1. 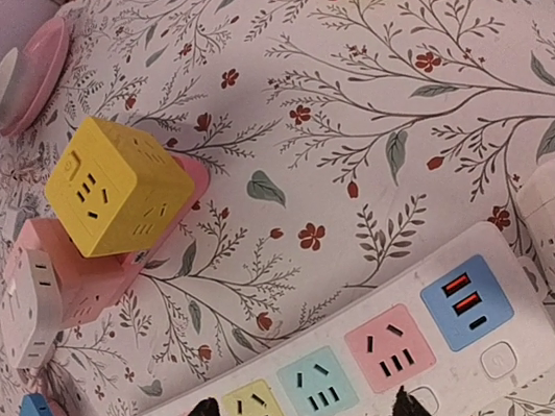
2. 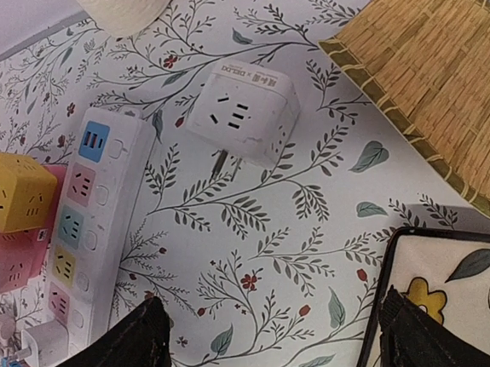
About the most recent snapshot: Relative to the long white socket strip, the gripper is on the right.
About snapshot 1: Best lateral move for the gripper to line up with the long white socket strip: right.
